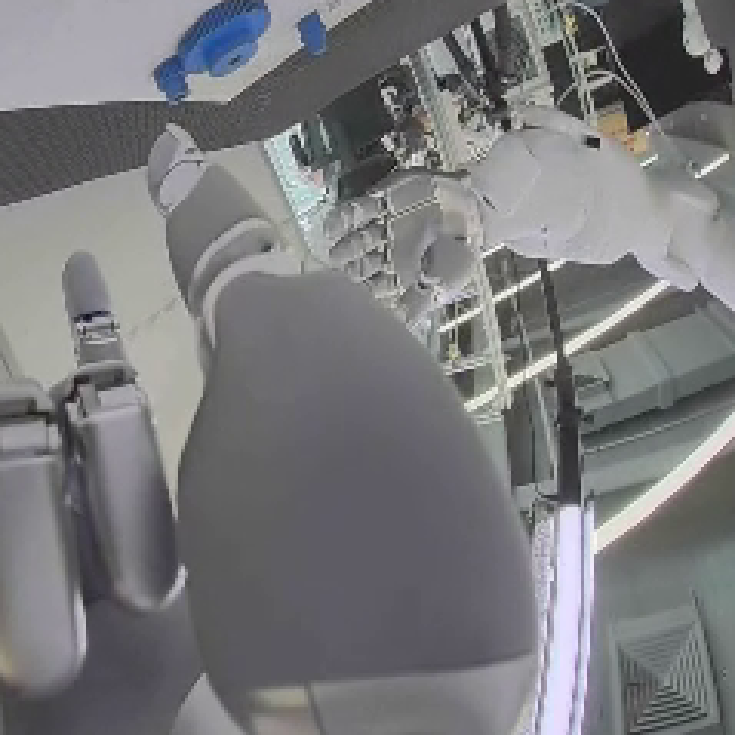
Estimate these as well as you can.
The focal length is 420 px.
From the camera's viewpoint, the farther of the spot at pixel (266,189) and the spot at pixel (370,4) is the spot at pixel (266,189).
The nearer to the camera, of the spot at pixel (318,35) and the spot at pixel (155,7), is the spot at pixel (155,7).
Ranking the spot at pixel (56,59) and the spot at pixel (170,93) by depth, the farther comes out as the spot at pixel (170,93).
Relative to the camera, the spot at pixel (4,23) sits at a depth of 9 cm.
